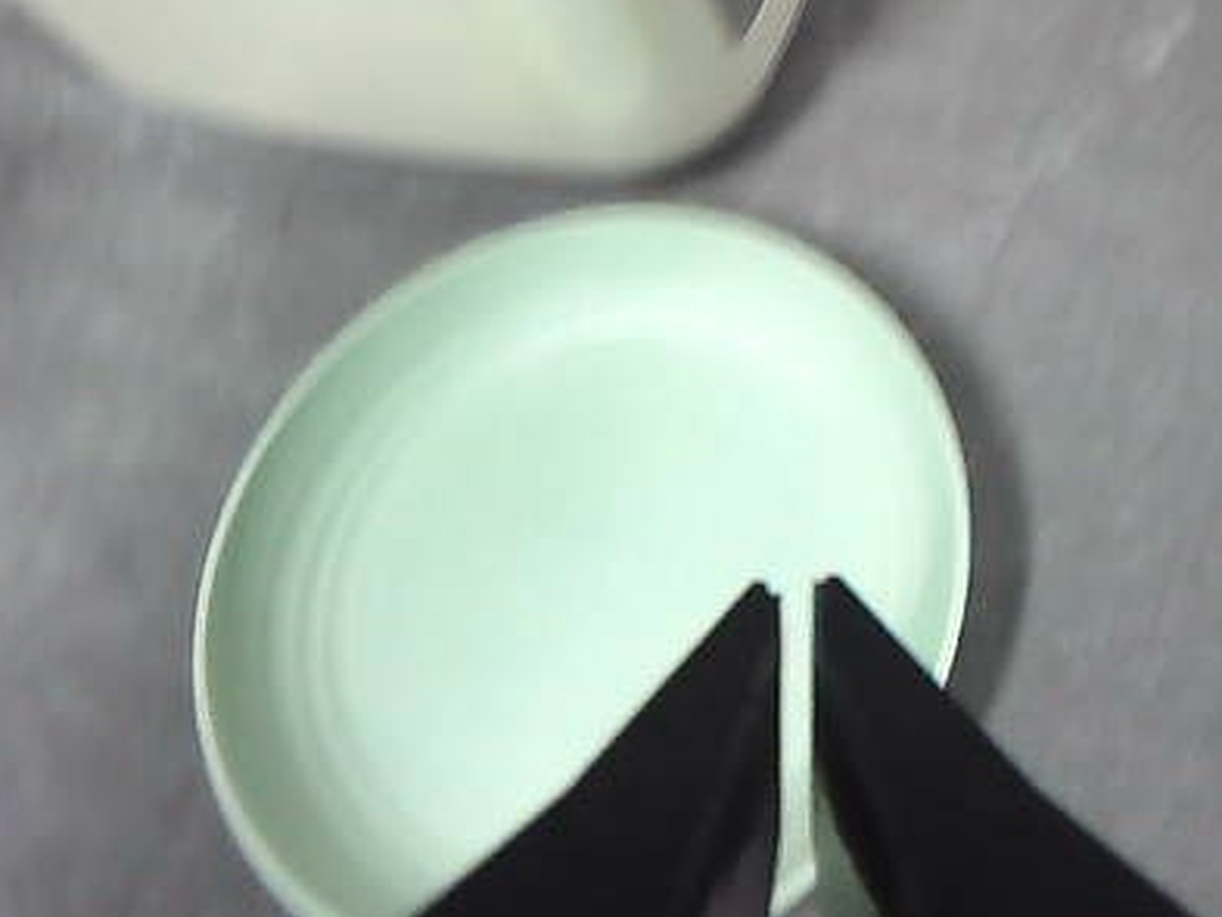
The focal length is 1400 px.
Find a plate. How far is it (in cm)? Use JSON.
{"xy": [617, 414], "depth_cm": 39.2}
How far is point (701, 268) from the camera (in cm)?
39.3
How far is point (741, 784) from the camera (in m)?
0.089
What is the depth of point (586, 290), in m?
0.402
